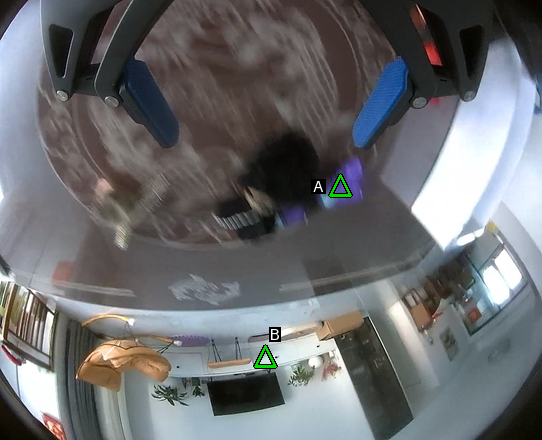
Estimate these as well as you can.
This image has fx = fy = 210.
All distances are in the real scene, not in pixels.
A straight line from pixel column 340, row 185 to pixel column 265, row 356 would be 2591 millimetres long.
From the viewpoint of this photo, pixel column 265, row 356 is 2058 millimetres away.
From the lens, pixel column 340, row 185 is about 217 millimetres away.
